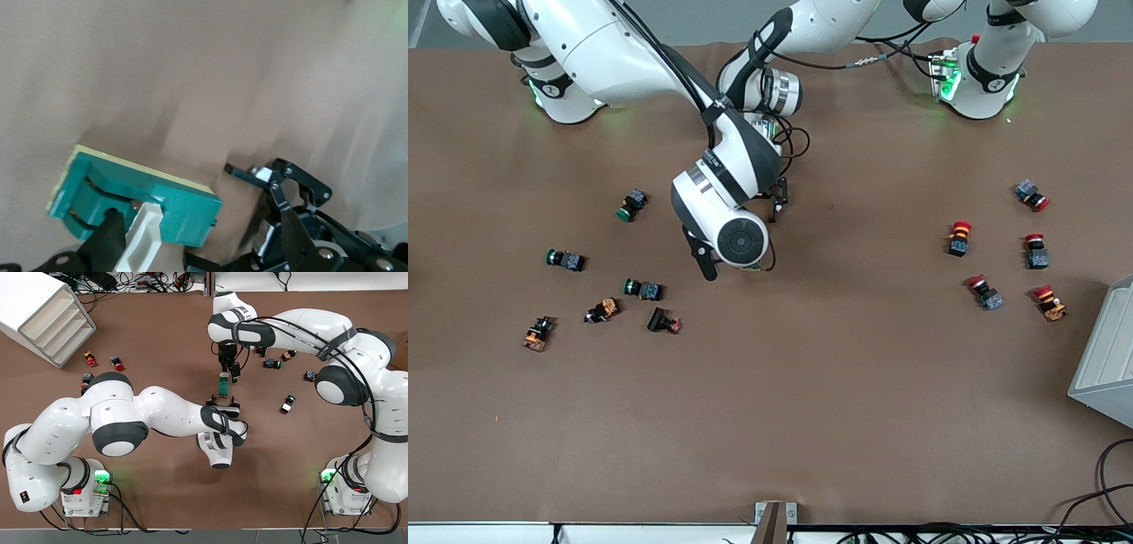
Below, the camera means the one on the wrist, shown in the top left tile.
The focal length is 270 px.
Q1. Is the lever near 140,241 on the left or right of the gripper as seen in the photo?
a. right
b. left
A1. b.

